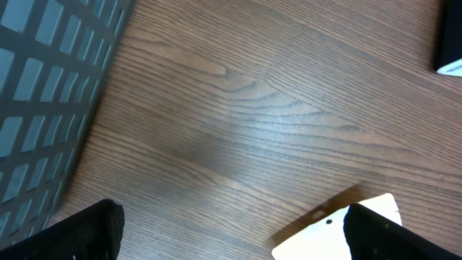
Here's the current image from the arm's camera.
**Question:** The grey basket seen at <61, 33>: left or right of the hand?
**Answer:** Left

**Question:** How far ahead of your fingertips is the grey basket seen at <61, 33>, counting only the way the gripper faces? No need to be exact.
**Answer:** Approx. 0.09 meters

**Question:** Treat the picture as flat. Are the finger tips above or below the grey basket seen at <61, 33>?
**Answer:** Below

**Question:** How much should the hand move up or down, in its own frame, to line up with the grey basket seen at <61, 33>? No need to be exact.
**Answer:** Up: 0.06 meters

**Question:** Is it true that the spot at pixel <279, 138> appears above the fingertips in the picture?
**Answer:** Yes

